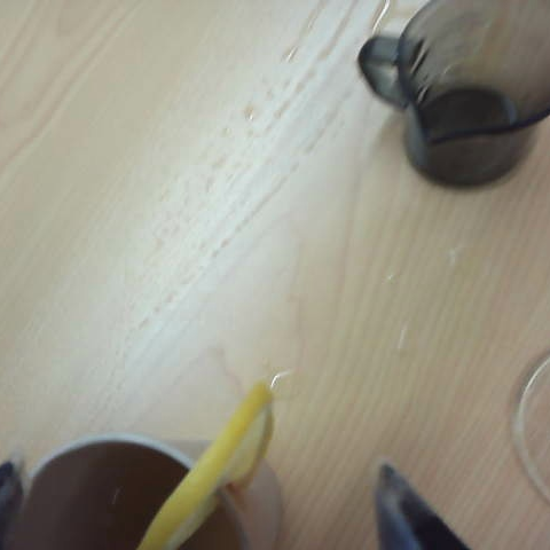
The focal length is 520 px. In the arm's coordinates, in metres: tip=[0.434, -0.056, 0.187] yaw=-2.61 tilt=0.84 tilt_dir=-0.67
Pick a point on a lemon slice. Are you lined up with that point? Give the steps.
Lemon slice: at (210, 474)
Going straight down, the gripper lands at: (341, 448)
Error right in the image ~ -0.006 m
Error up in the image ~ -0.001 m
Image right, in the arm's axes = (cos(yaw), sin(yaw)) = (cos(-2.61), sin(-2.61)) = (-0.862, -0.507)
Image up, in the arm's axes = (-sin(yaw), cos(yaw)) = (0.507, -0.862)
Move = error right * image right + error up * image up = -0.006 * (-0.862, -0.507) + (-0.001) * (0.507, -0.862) = (0.005, 0.004) m
Goal = tip + move = (0.434, -0.056) + (0.005, 0.004) = (0.439, -0.052) m
Length of the move = sqrt(0.005**2 + 0.004**2) = 0.006 m
Lined up (within 0.02 m)? 0.006 < 0.02, so yes
